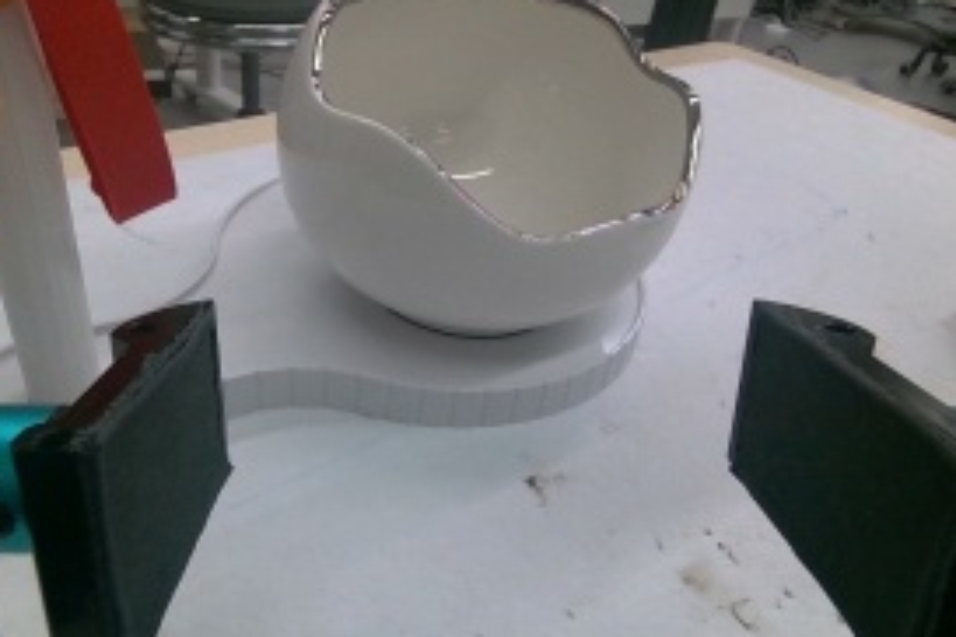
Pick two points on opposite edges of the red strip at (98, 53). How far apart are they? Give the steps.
Physical span ≈ 1.6 cm
Edge pixels: (54, 72), (131, 39)
Span in pixels = √((131 - 54)² + (72 - 39)²) = 84 px
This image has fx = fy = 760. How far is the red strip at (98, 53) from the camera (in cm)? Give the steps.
Distance = focal length · physical span / span in pixels = 760 · 1.6 / 84 = 14.5 cm
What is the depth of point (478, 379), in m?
0.242
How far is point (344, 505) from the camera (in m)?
0.213
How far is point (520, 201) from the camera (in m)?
0.292
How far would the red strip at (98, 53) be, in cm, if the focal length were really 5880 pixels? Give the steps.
Distance = focal length · physical span / span in pixels = 5880 · 1.6 / 84 = 112.0 cm
